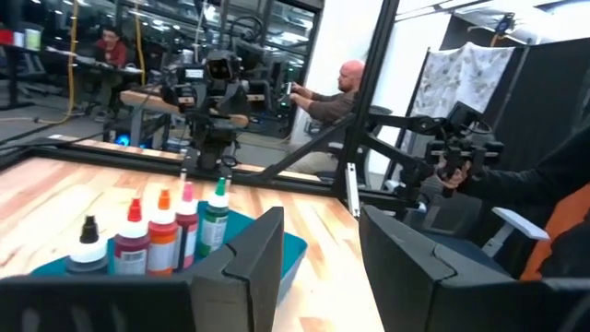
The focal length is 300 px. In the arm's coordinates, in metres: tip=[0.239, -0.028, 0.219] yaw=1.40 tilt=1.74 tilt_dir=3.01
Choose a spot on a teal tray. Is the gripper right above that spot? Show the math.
Teal tray: pixel (238, 221)
Going straight down, the gripper lands: below the picture
Gap right in the picture ≈ -0.075 m
Gap up in the picture ≈ 0.339 m
Picture right, in the arm's axes = (cos(yaw), sin(yaw)) = (cos(1.40), sin(1.40)) = (0.170, 0.985)
Picture up, in the arm's axes = (-sin(yaw), cos(yaw)) = (-0.985, 0.170)
Move = gap right · picture right + gap up · picture up = -0.075 · (0.170, 0.985) + 0.339 · (-0.985, 0.170) = (-0.347, -0.016) m
Goal = tip + move = (0.239, -0.028) + (-0.347, -0.016) = (-0.108, -0.044) m
Length of the move = √((-0.347)² + (-0.016)²) = 0.347 m
Lined up (within 0.02 m)? 0.347 ≥ 0.02, so no
